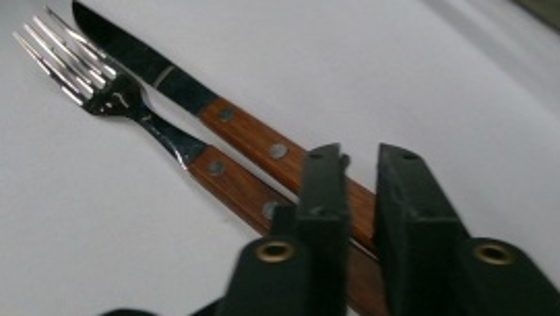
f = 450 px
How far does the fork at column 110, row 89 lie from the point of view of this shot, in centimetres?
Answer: 19.2 centimetres
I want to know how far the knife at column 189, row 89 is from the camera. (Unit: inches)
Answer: 7.2 inches
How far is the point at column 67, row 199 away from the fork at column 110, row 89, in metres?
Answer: 0.049 metres
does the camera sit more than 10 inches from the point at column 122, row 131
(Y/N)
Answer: N
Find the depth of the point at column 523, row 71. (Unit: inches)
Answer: 6.7 inches
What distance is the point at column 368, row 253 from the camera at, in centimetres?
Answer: 12.3 centimetres
